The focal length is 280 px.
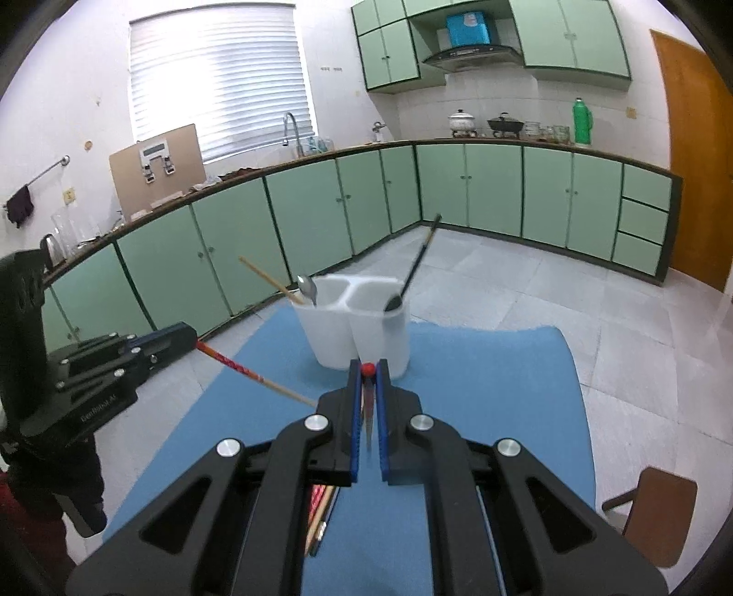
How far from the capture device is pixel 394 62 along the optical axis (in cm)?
179.2

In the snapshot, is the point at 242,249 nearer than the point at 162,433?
No

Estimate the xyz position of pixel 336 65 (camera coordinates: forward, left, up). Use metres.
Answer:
(1.855, 0.284, 2.104)

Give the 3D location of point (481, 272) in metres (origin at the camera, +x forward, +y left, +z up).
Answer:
(1.601, -0.682, 0.169)

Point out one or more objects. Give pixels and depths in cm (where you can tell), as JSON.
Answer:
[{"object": "spoon", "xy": [308, 287], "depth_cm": 38.9}, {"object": "red chopstick", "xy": [256, 378]}]

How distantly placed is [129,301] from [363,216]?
1583 mm

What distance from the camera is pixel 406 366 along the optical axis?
0.39 meters

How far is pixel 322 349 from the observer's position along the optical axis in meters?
0.40

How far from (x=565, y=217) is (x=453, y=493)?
204.4cm

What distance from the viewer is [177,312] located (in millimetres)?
1225

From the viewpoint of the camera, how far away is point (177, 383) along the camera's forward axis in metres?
1.13

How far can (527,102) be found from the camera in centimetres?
159.0

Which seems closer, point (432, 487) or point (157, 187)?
point (432, 487)

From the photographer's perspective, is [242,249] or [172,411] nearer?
[172,411]

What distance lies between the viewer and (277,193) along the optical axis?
1.44 metres

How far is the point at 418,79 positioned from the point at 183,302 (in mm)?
2398

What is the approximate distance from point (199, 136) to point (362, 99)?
154.4cm

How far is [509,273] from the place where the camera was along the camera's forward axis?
1.55 m
